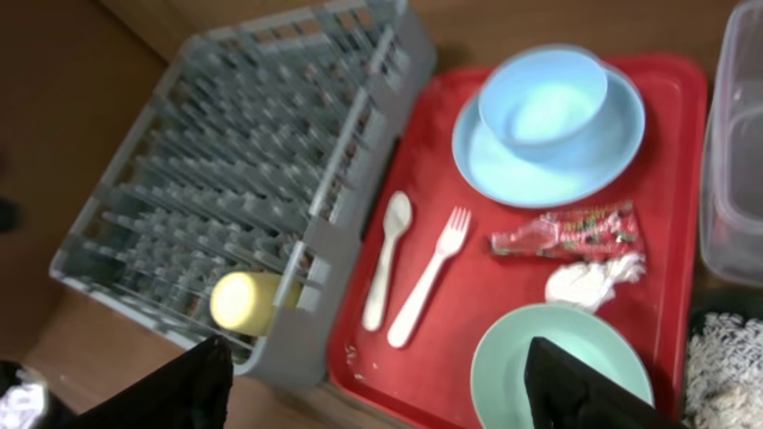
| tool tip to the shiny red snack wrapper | 12.6 inches |
